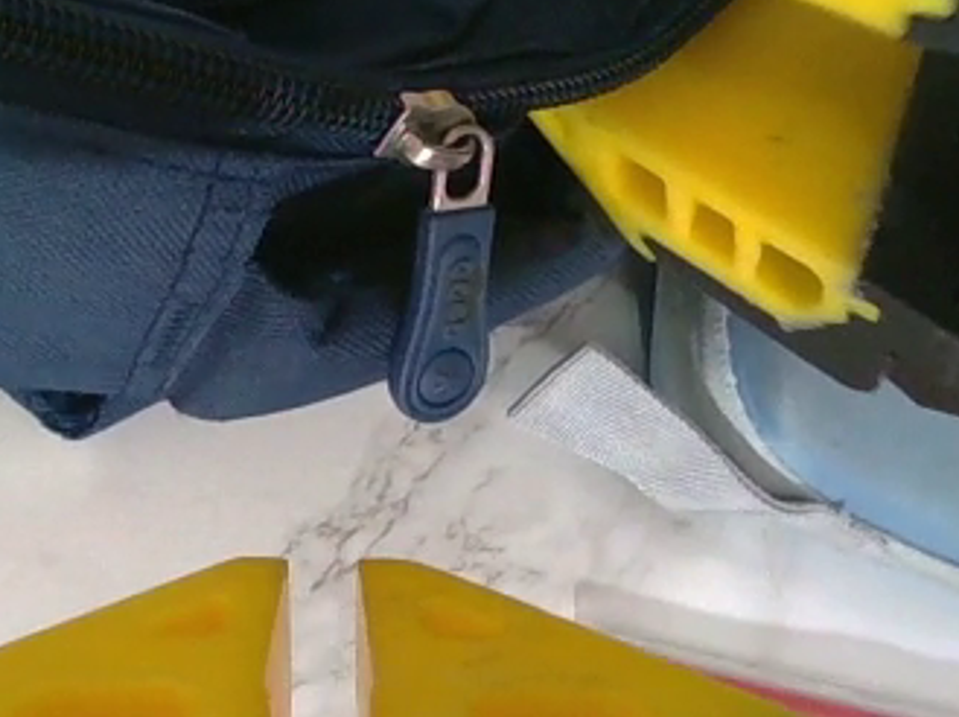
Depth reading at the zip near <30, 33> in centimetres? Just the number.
11.4
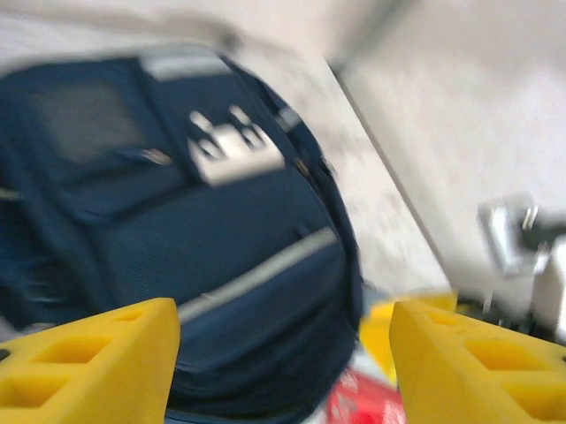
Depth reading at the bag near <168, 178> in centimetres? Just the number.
35.6
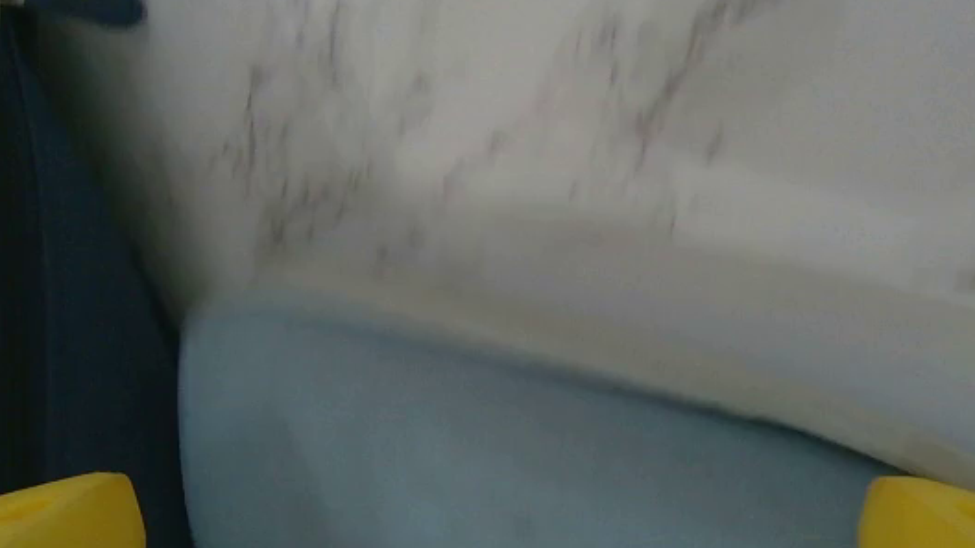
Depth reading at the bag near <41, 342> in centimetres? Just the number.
16.1
